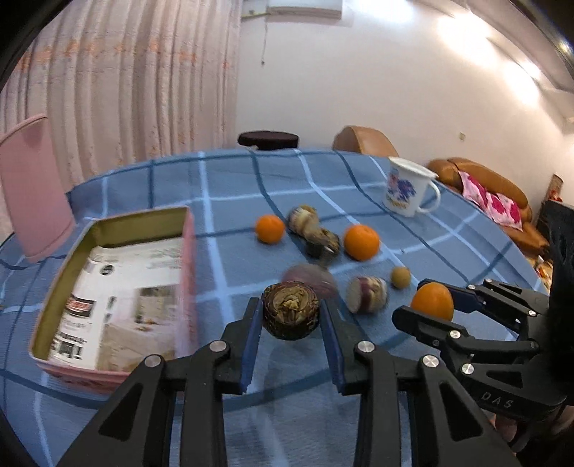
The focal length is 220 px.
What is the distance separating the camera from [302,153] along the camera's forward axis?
46.1cm

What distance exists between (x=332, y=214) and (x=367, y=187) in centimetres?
17.8

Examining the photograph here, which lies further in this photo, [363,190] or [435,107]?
[435,107]

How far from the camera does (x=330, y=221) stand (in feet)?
1.088

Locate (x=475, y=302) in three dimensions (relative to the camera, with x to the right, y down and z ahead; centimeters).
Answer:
(14.3, 4.2, 12.1)

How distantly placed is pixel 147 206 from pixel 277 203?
0.234 m

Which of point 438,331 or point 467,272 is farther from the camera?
point 467,272

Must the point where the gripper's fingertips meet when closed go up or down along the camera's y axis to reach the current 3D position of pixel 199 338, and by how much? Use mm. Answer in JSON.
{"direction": "down", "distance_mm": 40}

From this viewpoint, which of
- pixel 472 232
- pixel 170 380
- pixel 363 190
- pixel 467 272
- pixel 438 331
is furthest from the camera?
pixel 363 190

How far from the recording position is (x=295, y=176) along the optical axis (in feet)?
1.427

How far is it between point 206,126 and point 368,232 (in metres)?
2.110

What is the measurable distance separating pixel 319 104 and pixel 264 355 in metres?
2.632

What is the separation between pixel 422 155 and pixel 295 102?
168.4cm

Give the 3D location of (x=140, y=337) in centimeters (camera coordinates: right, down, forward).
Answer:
(-12.9, 7.7, 14.7)

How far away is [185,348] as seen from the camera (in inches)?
4.57

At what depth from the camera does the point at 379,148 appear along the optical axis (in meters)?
1.273

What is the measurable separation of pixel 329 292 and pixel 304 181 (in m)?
0.314

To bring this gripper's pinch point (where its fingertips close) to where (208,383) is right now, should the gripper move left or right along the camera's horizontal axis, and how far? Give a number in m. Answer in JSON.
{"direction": "left", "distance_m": 0.026}

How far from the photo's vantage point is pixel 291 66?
1.871m

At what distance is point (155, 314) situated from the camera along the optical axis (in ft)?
0.555

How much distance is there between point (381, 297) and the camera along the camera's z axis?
0.594 ft

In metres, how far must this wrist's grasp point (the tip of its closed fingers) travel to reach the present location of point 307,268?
0.052

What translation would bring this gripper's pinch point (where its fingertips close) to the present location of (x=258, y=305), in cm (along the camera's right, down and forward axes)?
(-1.6, -0.4, -1.6)

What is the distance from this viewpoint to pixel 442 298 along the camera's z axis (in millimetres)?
121

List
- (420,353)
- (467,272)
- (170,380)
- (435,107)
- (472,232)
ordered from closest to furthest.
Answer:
(170,380)
(420,353)
(467,272)
(472,232)
(435,107)

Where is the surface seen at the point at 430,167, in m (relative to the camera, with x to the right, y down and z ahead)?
(1.720, -0.975, 2.159)

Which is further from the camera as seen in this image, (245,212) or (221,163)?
(221,163)
